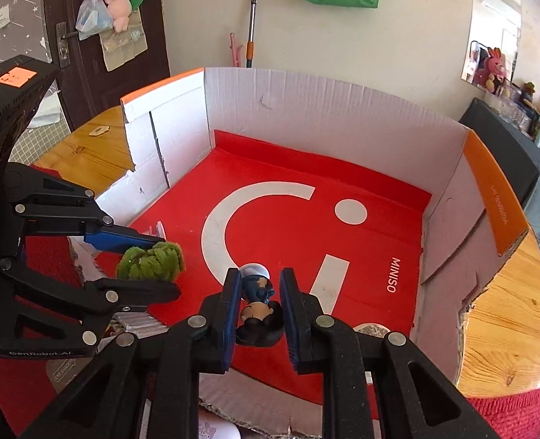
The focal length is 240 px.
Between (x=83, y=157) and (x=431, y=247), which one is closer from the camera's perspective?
(x=431, y=247)

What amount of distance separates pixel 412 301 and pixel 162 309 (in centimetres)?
18.3

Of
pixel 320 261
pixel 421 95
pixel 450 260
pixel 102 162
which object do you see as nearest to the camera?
pixel 450 260

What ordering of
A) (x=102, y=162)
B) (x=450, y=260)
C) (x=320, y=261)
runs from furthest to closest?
(x=102, y=162) > (x=320, y=261) > (x=450, y=260)

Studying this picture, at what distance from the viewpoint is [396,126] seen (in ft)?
0.570

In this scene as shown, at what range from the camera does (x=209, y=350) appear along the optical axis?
0.218 feet

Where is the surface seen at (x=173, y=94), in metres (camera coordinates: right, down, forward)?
(-0.094, -0.124, 0.199)

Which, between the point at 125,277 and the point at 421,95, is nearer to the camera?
the point at 125,277

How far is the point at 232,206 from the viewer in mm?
220

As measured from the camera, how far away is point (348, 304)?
0.152m

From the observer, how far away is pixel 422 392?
4.7 centimetres

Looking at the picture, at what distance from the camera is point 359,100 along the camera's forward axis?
0.176m

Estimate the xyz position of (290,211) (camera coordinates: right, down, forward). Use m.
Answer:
(0.018, -0.007, 0.215)

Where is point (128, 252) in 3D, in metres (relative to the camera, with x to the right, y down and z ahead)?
(-0.093, 0.021, 0.136)

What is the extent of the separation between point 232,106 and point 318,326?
22.6 centimetres

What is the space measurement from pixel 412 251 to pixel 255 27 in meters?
1.240

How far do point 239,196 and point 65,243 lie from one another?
0.661 ft

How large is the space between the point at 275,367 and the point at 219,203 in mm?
153

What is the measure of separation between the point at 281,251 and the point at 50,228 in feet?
0.542

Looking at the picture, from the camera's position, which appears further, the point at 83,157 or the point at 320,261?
the point at 83,157

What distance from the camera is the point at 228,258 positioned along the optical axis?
0.592 feet

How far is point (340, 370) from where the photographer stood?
0.181ft

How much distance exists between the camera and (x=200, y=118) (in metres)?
0.244
